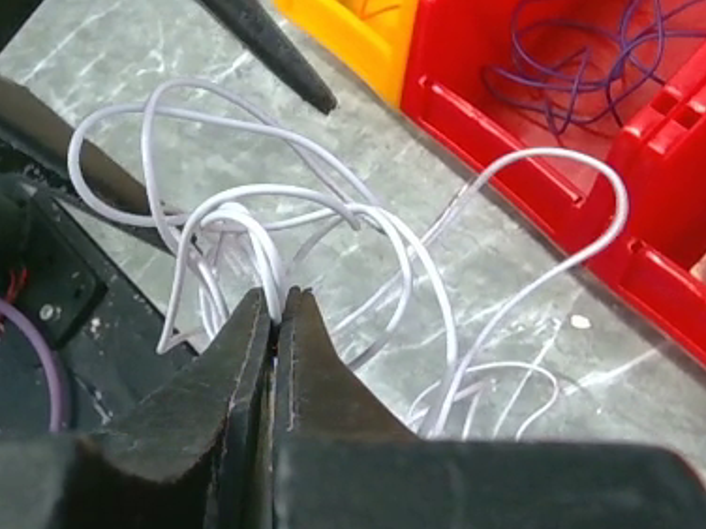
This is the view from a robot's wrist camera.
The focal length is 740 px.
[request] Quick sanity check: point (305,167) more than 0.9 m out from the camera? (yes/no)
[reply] No
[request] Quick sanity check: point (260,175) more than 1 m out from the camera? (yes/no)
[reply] No
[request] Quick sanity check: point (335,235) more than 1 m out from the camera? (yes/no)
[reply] No
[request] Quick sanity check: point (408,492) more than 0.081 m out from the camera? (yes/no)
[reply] No
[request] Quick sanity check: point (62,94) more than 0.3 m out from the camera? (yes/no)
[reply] Yes
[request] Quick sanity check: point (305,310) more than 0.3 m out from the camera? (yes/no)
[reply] No
